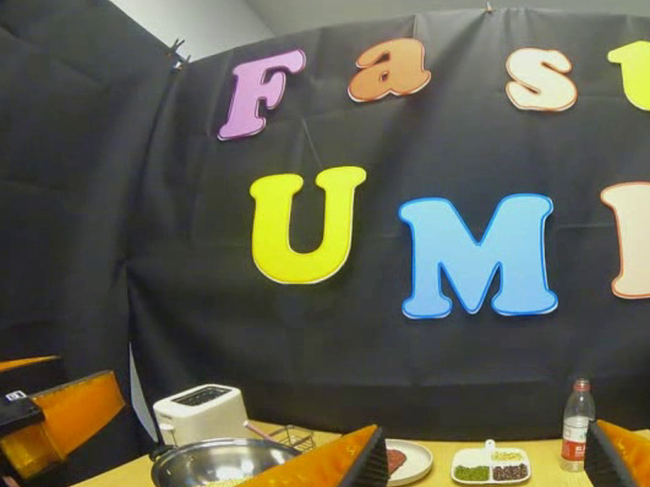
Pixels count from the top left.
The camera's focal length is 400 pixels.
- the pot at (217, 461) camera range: 60.1 cm
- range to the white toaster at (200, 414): 71.4 cm
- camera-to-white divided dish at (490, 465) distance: 61.8 cm
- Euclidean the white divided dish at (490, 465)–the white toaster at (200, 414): 59.5 cm
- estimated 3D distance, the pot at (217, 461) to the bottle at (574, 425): 66.2 cm
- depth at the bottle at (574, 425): 53.4 cm
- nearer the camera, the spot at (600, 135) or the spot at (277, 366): The spot at (600, 135)
